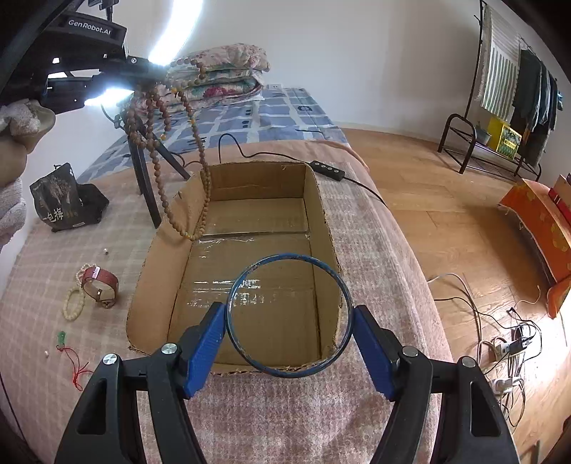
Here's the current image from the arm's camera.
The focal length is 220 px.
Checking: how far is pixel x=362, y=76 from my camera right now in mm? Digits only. 1125
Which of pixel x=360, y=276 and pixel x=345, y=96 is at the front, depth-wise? pixel x=360, y=276
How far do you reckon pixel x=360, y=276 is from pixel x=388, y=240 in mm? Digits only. 75
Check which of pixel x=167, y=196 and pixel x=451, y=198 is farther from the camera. pixel x=451, y=198
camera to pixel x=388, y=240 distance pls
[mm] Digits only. 277
